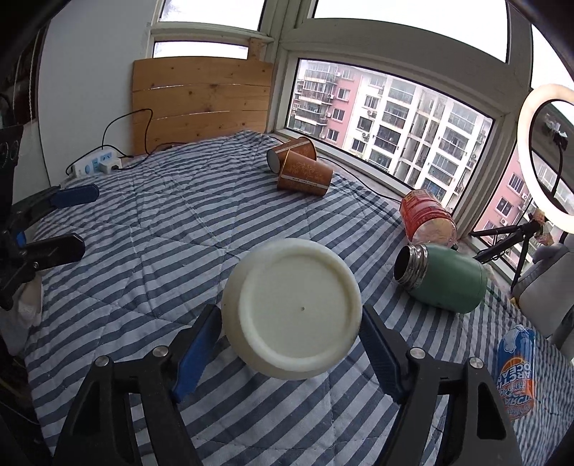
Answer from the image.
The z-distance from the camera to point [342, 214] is 359 mm.
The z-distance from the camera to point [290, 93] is 654 mm.
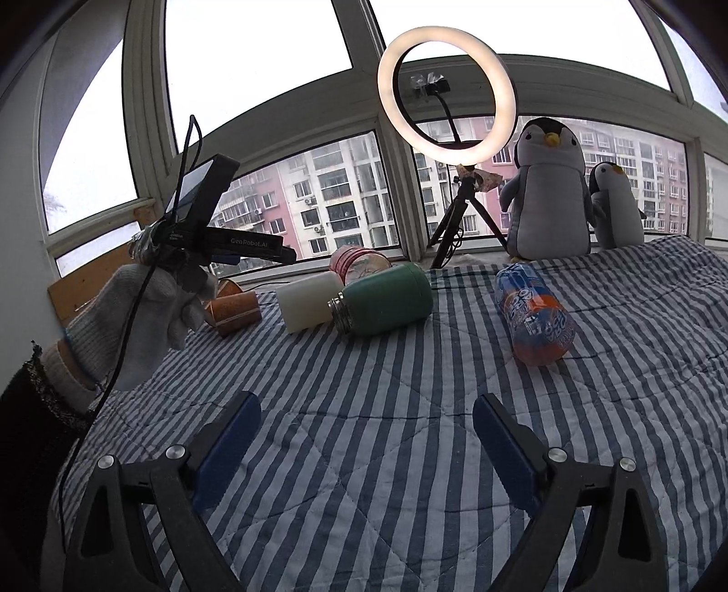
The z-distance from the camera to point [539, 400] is 202 mm.
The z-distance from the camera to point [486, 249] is 562 mm.
